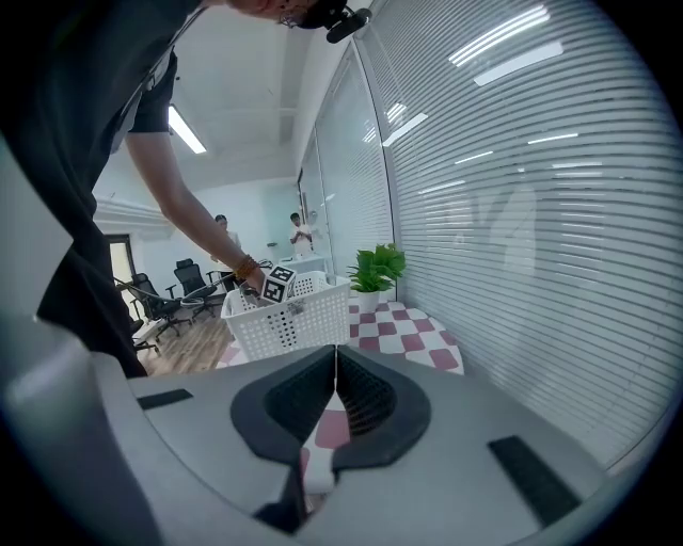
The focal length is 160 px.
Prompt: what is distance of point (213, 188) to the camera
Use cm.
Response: Approx. 283.3 cm.

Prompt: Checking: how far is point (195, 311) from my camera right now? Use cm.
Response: Approx. 242.0 cm.

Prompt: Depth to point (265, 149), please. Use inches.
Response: Approx. 119.9 in.

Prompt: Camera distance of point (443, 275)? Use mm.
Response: Approx. 550 mm.

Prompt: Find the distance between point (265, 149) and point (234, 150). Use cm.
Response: Approx. 72.8 cm.

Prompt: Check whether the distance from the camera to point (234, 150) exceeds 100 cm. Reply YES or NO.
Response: YES.

